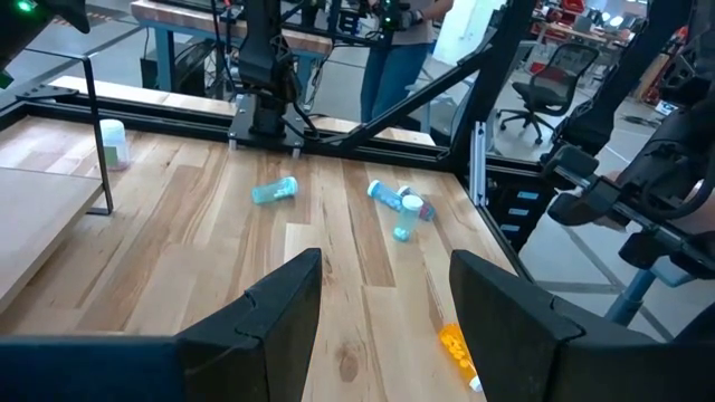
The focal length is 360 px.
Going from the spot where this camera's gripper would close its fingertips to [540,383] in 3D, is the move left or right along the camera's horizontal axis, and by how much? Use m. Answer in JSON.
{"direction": "right", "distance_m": 0.022}

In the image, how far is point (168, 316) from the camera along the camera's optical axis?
33.0 centimetres

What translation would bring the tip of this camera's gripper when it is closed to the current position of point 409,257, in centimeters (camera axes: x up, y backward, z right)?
(-5.1, -36.3, 5.4)

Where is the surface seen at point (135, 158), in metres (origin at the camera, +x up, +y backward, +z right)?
(0.067, -0.526, -0.328)

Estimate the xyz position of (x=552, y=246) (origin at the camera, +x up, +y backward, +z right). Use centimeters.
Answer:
(-25.7, -219.0, 117.1)

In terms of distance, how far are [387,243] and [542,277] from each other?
1.744 metres

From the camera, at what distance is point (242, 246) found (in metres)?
0.425

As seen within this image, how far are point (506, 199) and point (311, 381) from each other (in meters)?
0.576

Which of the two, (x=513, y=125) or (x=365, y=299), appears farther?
(x=513, y=125)

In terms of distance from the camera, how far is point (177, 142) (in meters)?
0.586

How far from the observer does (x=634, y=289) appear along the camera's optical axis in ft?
3.064

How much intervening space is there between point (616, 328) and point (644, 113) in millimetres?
6282

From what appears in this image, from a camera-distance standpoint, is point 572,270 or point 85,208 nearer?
point 85,208

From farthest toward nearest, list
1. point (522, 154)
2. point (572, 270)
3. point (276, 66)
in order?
point (522, 154) > point (572, 270) > point (276, 66)

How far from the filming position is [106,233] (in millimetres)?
395

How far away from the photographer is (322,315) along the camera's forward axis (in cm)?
36.9

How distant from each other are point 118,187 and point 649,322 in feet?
7.498

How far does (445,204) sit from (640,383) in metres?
0.569

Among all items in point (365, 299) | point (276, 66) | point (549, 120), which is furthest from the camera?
point (549, 120)

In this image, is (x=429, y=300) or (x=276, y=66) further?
(x=276, y=66)

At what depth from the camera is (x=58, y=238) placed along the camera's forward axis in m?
0.325

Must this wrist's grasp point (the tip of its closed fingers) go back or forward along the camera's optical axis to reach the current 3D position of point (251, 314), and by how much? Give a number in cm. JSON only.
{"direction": "back", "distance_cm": 4.4}

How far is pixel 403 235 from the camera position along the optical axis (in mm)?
494

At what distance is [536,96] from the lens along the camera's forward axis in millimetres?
3404

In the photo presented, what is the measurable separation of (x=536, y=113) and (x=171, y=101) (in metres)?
3.704

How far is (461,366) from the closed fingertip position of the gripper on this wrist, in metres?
0.291

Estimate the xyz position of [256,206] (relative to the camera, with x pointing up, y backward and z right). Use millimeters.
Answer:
(-3, -494, -141)
